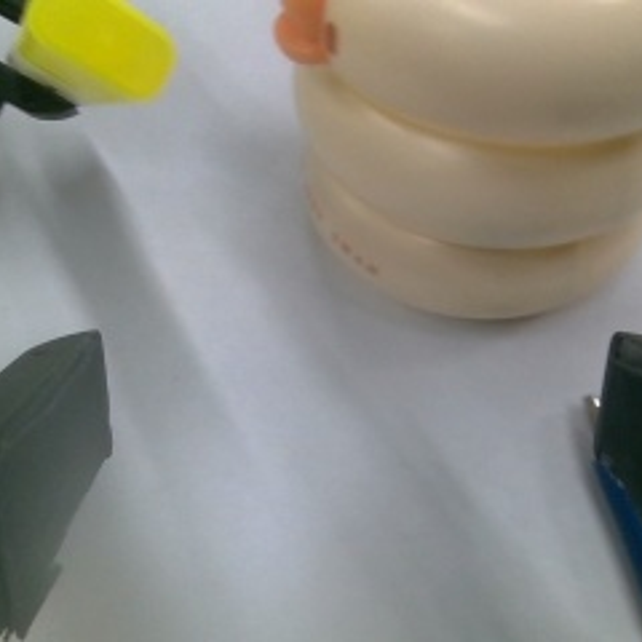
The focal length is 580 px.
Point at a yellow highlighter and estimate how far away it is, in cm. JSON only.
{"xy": [92, 49], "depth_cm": 12.7}
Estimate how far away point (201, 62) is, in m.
0.238
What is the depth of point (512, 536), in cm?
13.9
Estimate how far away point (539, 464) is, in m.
0.147
